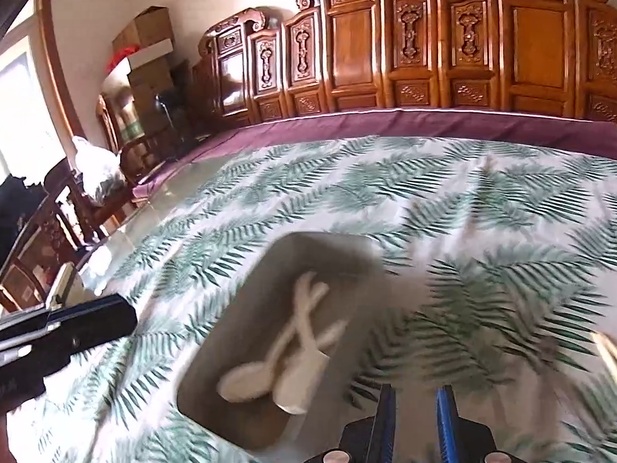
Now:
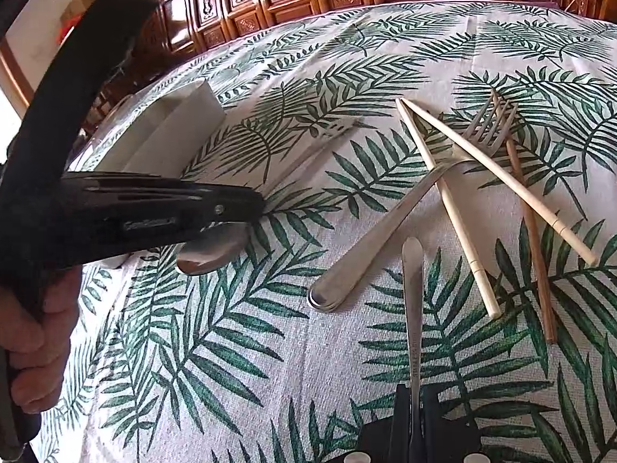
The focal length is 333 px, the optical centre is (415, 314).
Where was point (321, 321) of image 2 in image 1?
out of view
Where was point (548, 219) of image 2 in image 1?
out of view
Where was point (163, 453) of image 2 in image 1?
out of view
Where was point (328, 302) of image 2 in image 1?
out of view
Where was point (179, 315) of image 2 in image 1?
out of view
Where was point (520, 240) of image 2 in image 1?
out of view
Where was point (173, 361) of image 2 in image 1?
out of view
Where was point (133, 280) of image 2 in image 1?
out of view
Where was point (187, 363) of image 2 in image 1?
out of view
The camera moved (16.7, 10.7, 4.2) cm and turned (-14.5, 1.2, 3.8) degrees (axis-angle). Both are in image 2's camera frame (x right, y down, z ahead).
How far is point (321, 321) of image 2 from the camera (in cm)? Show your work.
Same point in image 1: out of view, so can't triangulate
Estimated depth ≈ 15.1 cm
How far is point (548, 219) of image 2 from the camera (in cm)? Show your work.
Same point in image 1: out of view, so can't triangulate
Estimated depth ≈ 15.0 cm
